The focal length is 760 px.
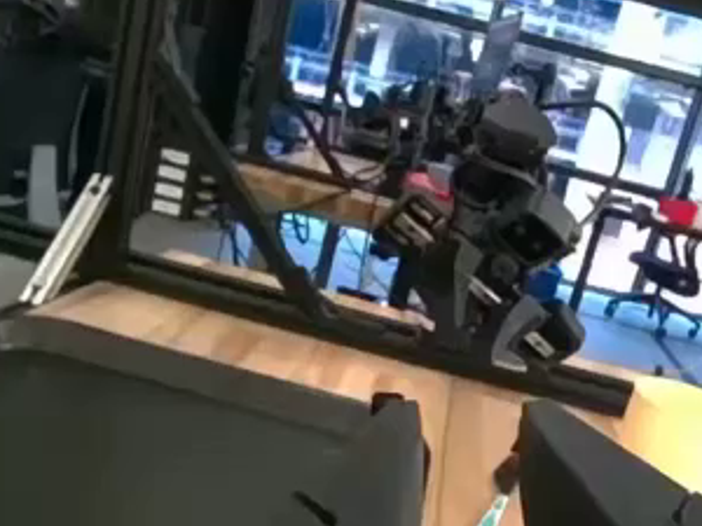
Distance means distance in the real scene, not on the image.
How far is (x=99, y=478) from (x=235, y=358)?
9.35 inches

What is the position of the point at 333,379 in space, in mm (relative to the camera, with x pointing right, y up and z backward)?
(-14, -105, -679)

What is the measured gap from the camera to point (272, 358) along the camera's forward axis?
694 millimetres

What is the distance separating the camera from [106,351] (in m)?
0.60

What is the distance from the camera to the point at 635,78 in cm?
405.5

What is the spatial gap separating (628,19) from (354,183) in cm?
283.0

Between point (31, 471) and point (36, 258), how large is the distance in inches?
17.33

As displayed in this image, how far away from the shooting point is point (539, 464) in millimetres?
89

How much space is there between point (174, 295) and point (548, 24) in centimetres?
377.5

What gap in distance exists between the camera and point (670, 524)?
65 millimetres

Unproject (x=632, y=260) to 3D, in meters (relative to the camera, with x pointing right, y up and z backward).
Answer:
(1.517, 0.013, -3.975)

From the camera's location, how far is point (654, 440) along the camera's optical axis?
532 millimetres

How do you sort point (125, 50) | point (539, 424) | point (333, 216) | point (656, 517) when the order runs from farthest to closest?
1. point (333, 216)
2. point (125, 50)
3. point (539, 424)
4. point (656, 517)

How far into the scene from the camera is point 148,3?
760 mm

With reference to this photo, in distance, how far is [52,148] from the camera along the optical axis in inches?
38.39

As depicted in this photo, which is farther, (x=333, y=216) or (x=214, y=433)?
(x=333, y=216)

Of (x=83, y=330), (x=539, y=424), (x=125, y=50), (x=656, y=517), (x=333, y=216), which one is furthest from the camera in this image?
(x=333, y=216)

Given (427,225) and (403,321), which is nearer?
(427,225)

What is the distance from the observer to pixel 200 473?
1.552 ft

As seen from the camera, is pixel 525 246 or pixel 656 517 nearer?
pixel 656 517

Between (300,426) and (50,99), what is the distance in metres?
0.62

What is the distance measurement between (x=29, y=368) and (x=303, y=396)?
199mm

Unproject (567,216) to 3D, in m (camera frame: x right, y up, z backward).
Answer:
(0.164, 0.035, -0.566)
